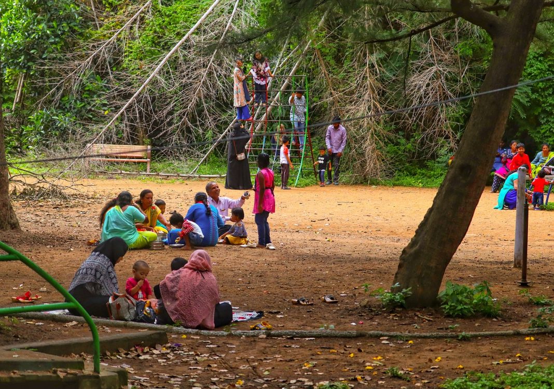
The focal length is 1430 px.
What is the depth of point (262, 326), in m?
13.70
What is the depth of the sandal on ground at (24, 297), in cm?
1480.5
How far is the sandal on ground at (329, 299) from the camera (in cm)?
1609.4
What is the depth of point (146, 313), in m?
13.84
